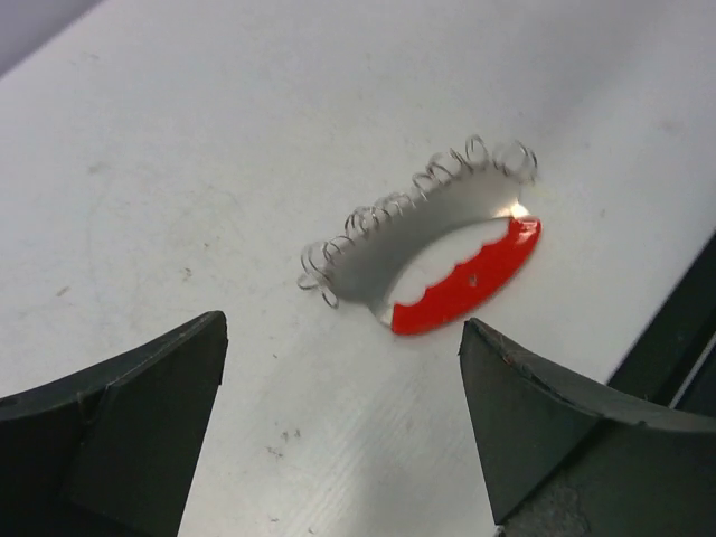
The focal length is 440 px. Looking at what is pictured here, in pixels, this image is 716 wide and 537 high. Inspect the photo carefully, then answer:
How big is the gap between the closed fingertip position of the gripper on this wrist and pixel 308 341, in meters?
0.14

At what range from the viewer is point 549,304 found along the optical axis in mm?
263

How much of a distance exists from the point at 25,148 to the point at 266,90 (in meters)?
0.27

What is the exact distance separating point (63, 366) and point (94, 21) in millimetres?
450

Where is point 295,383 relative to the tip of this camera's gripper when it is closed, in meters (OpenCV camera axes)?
(-0.033, 0.051, 0.126)

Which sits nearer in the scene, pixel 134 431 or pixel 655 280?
pixel 134 431

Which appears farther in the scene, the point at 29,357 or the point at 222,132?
the point at 222,132

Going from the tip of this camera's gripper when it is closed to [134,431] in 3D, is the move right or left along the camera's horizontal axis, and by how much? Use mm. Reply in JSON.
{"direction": "left", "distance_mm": 41}

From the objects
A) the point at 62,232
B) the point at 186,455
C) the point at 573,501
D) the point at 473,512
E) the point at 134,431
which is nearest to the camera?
the point at 573,501

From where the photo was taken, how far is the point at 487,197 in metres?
0.30

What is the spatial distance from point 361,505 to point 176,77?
43.2 centimetres

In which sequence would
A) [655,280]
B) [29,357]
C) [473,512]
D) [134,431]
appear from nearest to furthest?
[134,431] → [473,512] → [655,280] → [29,357]

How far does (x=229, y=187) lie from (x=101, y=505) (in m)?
0.31

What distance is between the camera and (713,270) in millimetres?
253

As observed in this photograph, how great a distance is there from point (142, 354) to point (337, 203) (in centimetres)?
24.2

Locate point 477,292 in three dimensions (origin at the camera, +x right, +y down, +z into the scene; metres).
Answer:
(0.075, 0.012, 0.273)

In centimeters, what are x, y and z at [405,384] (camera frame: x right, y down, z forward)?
(2.9, 6.6, 26.1)

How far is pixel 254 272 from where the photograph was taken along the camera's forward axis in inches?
12.58

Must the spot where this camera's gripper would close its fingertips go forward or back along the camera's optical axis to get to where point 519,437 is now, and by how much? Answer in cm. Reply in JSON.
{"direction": "back", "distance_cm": 5.6}

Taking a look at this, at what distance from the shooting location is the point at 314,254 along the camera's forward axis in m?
0.32

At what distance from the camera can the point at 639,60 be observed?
12.94 inches

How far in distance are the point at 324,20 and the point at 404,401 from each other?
14.84 inches

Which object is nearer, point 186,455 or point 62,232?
point 186,455

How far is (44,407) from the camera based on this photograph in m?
0.07

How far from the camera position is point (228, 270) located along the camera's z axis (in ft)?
1.07

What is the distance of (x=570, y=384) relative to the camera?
89 mm

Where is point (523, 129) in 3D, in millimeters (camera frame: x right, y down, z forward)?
(124, -107, 324)
